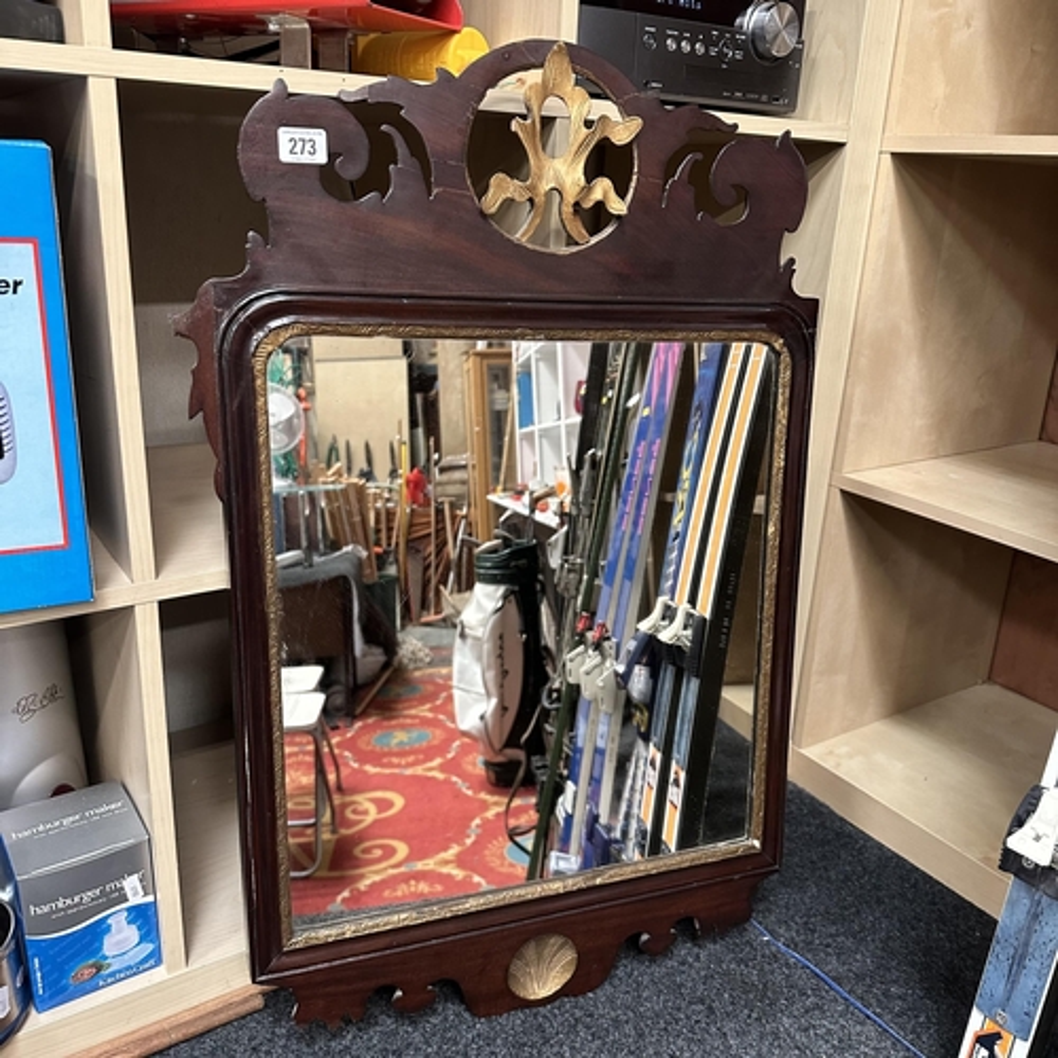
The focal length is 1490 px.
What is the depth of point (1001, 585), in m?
1.952
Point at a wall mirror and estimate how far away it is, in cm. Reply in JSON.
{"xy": [331, 610], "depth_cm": 137.5}
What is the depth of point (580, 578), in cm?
149.1
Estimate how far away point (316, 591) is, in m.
1.348
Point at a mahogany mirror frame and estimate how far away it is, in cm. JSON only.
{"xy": [508, 303], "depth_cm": 129.9}
